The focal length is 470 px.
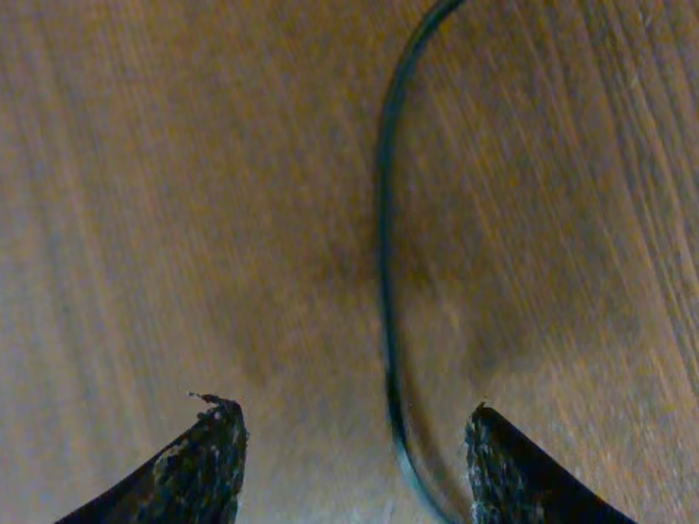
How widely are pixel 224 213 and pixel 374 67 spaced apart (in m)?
0.047

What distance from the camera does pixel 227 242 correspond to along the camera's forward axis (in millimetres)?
108

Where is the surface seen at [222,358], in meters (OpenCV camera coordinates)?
(-0.029, 0.022, 0.109)

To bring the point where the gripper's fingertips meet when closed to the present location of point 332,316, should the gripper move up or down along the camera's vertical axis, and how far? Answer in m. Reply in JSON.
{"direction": "up", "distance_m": 0.021}

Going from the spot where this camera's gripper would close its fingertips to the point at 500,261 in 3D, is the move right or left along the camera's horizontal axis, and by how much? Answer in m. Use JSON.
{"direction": "right", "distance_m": 0.032}

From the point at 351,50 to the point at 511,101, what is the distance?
3.7 cm

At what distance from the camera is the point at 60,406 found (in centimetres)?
11.0

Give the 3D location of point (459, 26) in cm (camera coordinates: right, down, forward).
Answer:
(2.4, -5.2, 10.4)

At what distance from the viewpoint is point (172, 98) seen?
0.106 m

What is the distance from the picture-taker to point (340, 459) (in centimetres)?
10.9

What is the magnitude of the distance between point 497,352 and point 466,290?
0.053ft

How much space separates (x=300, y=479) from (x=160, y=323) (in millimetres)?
48

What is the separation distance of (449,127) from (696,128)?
0.057m

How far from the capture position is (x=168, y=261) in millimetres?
108

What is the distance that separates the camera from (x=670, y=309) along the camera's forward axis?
0.107 m

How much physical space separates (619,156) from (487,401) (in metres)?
0.064

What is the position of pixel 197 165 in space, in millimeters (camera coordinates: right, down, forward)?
(-34, -22, 107)

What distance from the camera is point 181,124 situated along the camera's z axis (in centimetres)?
10.7

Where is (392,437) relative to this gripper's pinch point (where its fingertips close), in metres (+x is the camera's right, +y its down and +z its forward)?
(0.007, 0.007, 0.014)

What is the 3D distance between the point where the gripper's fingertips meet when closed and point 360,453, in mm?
18

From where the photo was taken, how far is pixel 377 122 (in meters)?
0.105

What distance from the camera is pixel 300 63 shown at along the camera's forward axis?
10.5 cm
